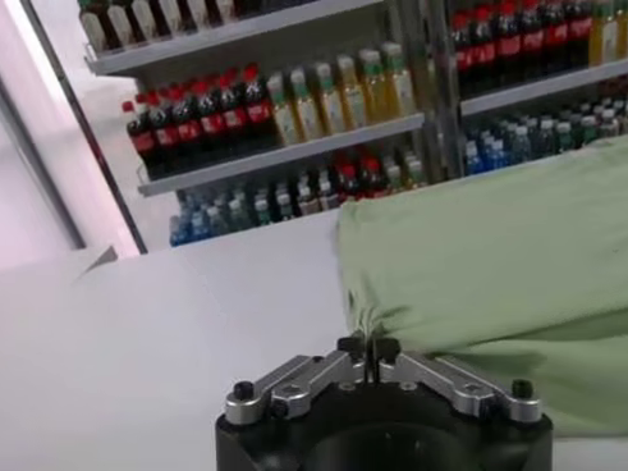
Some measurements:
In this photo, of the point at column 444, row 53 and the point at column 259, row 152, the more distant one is the point at column 259, row 152.
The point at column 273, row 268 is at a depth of 42.5 cm.
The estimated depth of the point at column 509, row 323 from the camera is 26.6 cm.
